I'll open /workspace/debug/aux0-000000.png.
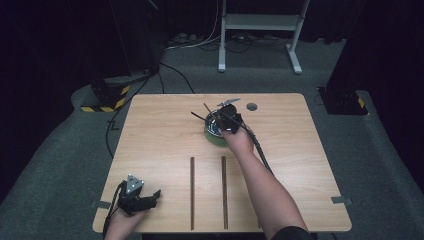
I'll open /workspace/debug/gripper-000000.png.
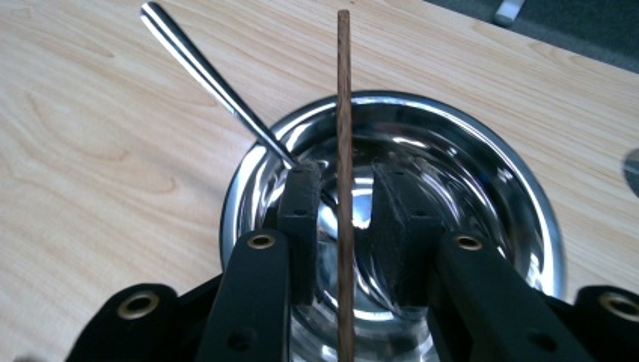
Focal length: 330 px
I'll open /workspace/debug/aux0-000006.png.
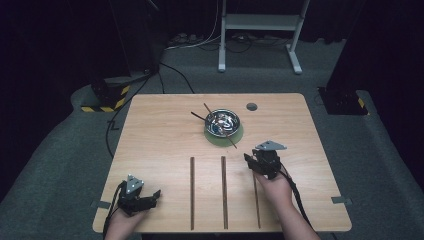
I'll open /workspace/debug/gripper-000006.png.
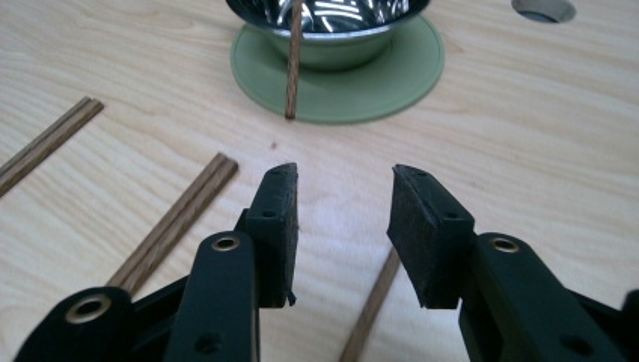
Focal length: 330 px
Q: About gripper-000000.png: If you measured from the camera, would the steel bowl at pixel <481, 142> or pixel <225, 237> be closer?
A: pixel <225, 237>
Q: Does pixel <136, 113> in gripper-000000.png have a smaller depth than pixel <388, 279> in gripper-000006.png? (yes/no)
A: no
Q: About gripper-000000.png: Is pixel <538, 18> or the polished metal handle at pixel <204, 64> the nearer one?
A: the polished metal handle at pixel <204, 64>
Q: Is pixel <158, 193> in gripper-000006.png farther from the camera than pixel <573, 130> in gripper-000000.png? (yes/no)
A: no
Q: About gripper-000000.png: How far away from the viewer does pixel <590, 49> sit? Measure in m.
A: 1.155m
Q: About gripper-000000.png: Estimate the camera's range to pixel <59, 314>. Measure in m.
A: 0.167m
